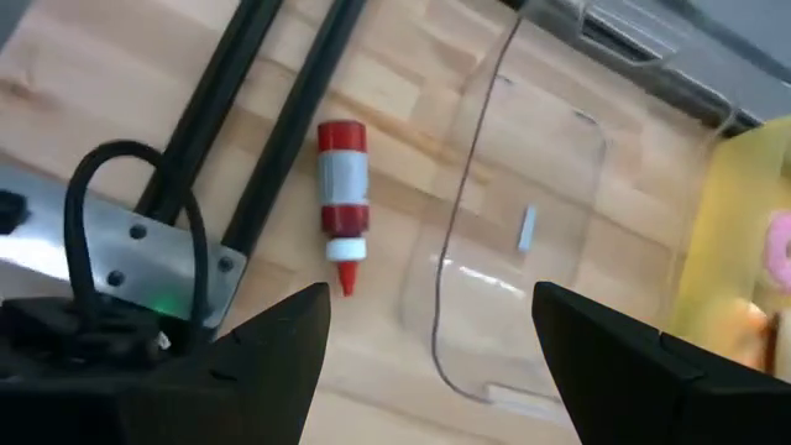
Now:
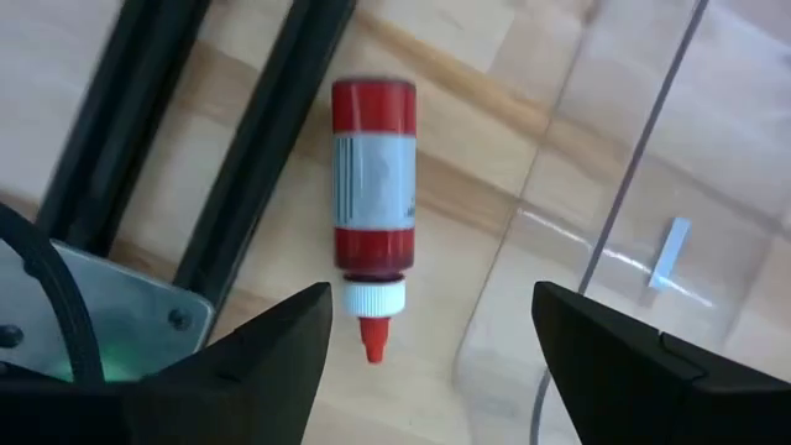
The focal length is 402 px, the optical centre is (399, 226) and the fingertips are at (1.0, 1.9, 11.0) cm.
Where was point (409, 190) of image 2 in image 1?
[364, 183]
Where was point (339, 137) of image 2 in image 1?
[322, 155]
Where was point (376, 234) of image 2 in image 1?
[345, 208]
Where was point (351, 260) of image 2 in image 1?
[330, 225]
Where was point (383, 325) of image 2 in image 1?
[353, 268]
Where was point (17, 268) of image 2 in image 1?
[124, 234]
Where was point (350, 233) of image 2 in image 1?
[330, 208]
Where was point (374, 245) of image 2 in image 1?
[344, 215]
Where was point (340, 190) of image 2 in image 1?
[324, 184]
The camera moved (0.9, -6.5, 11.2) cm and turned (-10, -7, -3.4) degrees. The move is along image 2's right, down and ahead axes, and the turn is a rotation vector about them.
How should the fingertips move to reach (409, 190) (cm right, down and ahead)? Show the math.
In image 1: (364, 183)
Lens distortion: small
With the camera's turn undone = (364, 183) rotated by (10, 7, 3.4) degrees = (418, 109)
Shift in y = 109 - 190 = -81 px
Pixels from centre = 109 - 226 = -117 px
Depth = (focal length · move down - pixels from centre · move ahead) / shift = (402 · (-6.5) - (-117) · 11.2) / (-81) = (-2613 - (-1310.4)) / (-81) = -1302.6 / (-81) = 16.1 cm
Right of the camera = (x - centre x) · depth / focal length = (409 - 399) · 16.1 / 402 = 0.4 cm
Down from the camera = (y - centre y) · depth / focal length = (190 - 226) · 16.1 / 402 = -1.4 cm
From the fingertips = (right, down, depth) - fingertips = (0.4, -1.4, 16.1) - (1.0, 1.9, 11.0) = (-0.6, -3.3, 5.1) cm
If I closed now, would that point be between the fingertips? no
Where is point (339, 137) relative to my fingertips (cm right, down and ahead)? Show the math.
In image 1: (322, 155)
Lens distortion: small
With the camera's turn undone = (322, 155) rotated by (10, 7, 3.4) degrees = (376, 78)
Shift in y = 78 - 137 = -59 px
Pixels from centre = 78 - 226 = -148 px
Depth = (focal length · move down - pixels from centre · move ahead) / shift = (402 · (-6.5) - (-148) · 11.2) / (-59) = (-2613 - (-1657.6)) / (-59) = -955.4 / (-59) = 16.2 cm
Right of the camera = (x - centre x) · depth / focal length = (339 - 399) · 16.2 / 402 = -2.4 cm
Down from the camera = (y - centre y) · depth / focal length = (137 - 226) · 16.2 / 402 = -3.6 cm
From the fingertips = (right, down, depth) - fingertips = (-2.4, -3.6, 16.2) - (1.0, 1.9, 11.0) = (-3.4, -5.5, 5.2) cm
If I closed now, would that point be between the fingertips? no
